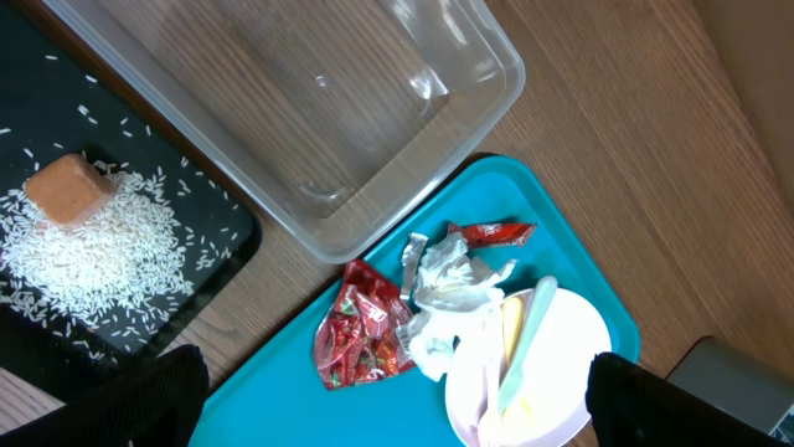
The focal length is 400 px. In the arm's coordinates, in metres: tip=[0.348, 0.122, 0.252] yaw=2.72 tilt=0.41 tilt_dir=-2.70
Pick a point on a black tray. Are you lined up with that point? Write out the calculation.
Black tray: pixel (45, 85)
Going straight down, the gripper lands at: (323, 237)
Offset right in the picture ≈ -0.181 m
Offset up in the picture ≈ 0.098 m
Picture right, in the arm's axes = (cos(yaw), sin(yaw)) = (cos(2.72), sin(2.72)) = (-0.912, 0.409)
Picture up, in the arm's axes = (-sin(yaw), cos(yaw)) = (-0.409, -0.912)
Move = offset right × picture right + offset up × picture up = -0.181 × (-0.912, 0.409) + 0.098 × (-0.409, -0.912) = (0.125, -0.163) m
Target = tip + move = (0.348, 0.122) + (0.125, -0.163) = (0.473, -0.041) m
Length of the move = √(0.125² + (-0.163)²) = 0.205 m
Lined up (within 0.02 m)? 0.205 ≥ 0.02, so no
